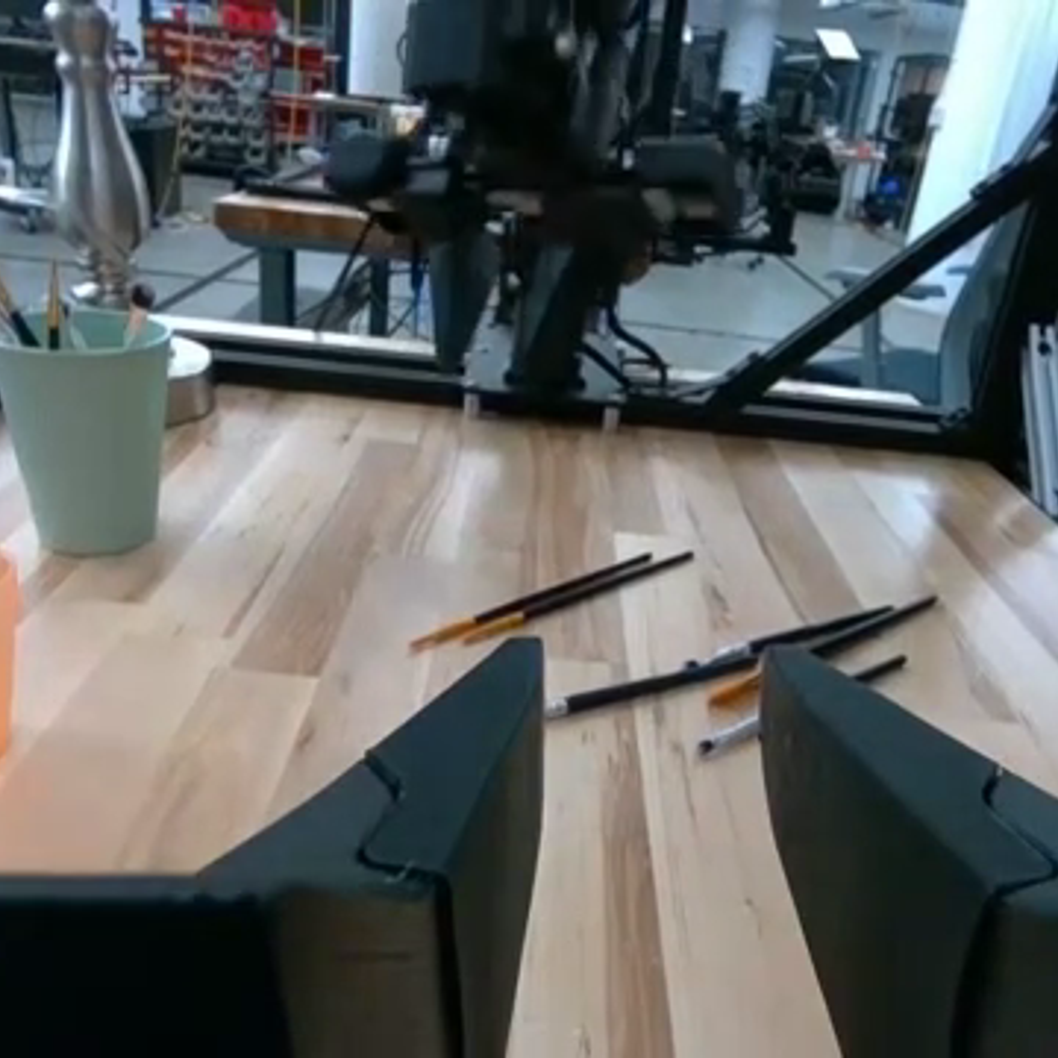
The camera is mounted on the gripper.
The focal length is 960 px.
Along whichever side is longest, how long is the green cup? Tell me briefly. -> About 11.9 centimetres.
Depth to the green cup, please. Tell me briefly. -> Approximately 43.4 centimetres.
